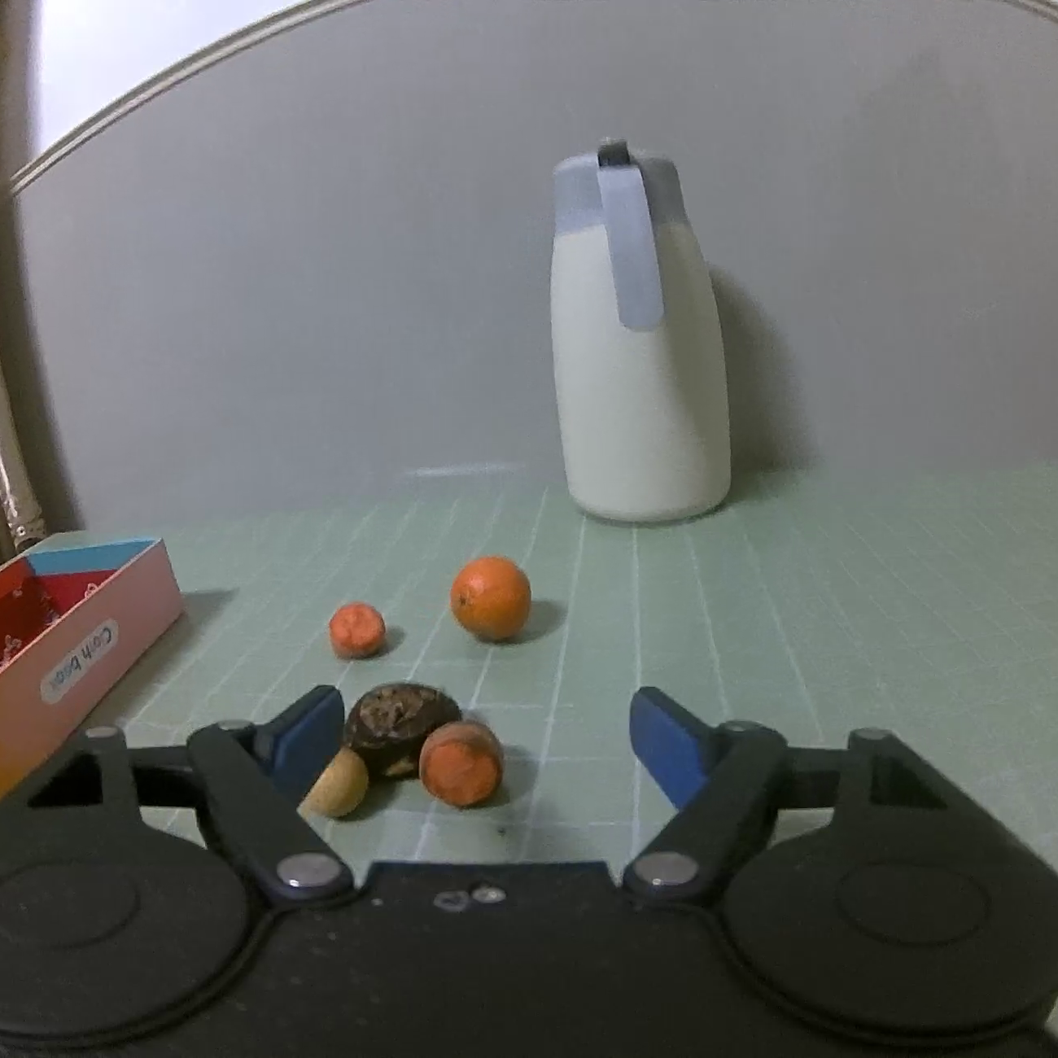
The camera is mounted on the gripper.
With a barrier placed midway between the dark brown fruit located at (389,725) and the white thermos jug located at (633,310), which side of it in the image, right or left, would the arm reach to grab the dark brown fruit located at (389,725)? left
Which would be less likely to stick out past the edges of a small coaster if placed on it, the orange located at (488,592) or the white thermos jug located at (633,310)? the orange
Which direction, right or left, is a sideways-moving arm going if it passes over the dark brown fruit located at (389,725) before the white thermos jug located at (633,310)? right
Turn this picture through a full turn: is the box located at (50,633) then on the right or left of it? left
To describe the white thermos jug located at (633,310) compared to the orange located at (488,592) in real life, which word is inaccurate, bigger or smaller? smaller
